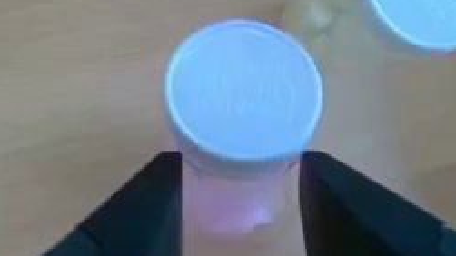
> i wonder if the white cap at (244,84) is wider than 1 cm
Yes.
